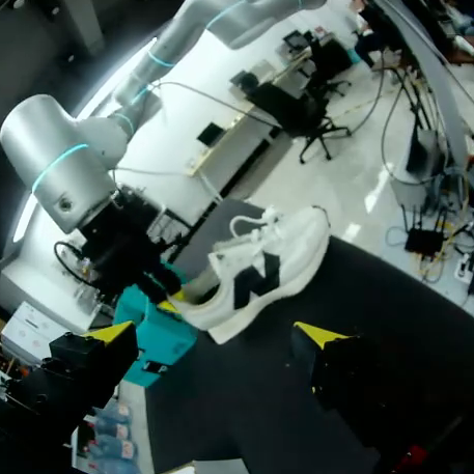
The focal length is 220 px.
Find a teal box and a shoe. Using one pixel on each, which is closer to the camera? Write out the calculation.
Teal box: at (165, 337), depth ~ 51.6 cm
Shoe: at (263, 267), depth ~ 31.4 cm
Compare the depths: 31.4 < 51.6
Answer: shoe
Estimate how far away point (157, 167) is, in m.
2.957
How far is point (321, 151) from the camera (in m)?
1.963
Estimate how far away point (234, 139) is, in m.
3.172
